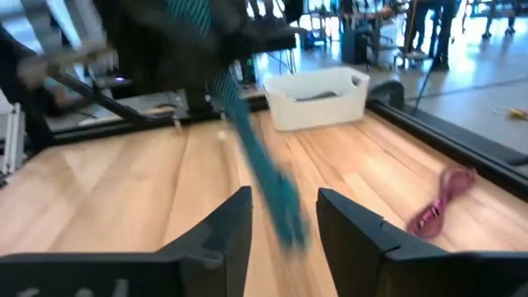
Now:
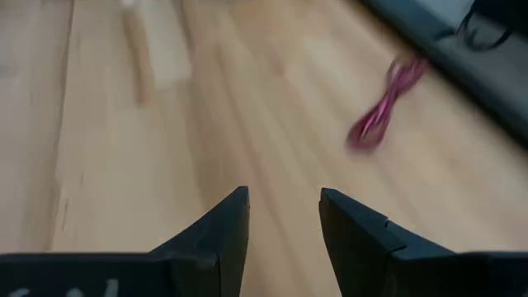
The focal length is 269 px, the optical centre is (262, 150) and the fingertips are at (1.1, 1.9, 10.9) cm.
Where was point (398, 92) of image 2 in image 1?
[451, 194]
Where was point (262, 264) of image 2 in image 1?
out of view
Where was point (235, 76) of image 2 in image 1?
[302, 181]
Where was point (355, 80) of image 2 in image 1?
[408, 184]
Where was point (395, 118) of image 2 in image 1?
[452, 215]
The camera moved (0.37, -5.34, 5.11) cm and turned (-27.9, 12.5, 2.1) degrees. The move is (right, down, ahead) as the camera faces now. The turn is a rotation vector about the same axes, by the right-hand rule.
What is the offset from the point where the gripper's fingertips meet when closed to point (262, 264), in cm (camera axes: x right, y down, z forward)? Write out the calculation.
Same point in image 1: out of view, so can't triangulate
Depth ≈ 18.5 cm
Right of the camera = (x - centre x) * depth / focal length = (262 - 262) * 18.5 / 269 = 0.0 cm
Down from the camera = (y - centre y) * depth / focal length = (264 - 150) * 18.5 / 269 = 7.8 cm
Offset = (right, down, depth) - fingertips = (0.0, 7.8, 18.5) - (1.1, 1.9, 10.9) = (-1.1, 5.9, 7.6) cm
Between the fingers? no
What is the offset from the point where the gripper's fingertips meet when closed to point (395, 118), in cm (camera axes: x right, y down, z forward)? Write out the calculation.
Same point in image 1: (452, 215)
Lens distortion: small
With the camera's turn undone = (452, 215) rotated by (27.9, -12.5, -2.1) degrees = (375, 76)
Parallax in y = 76 - 118 = -42 px
Pixels from centre = 76 - 150 = -74 px
Depth = (focal length * move down - pixels from centre * move ahead) / parallax = (269 * (-5.34) - (-74) * 5.11) / (-42) = (-1436.46 - (-378.14)) / (-42) = -1058.32 / (-42) = 25.2 cm
Right of the camera = (x - centre x) * depth / focal length = (395 - 262) * 25.2 / 269 = 12.5 cm
Down from the camera = (y - centre y) * depth / focal length = (118 - 150) * 25.2 / 269 = -3.0 cm
Offset = (right, down, depth) - fingertips = (12.5, -3.0, 25.2) - (1.1, 1.9, 10.9) = (11.4, -4.9, 14.3) cm
Between the fingers? no
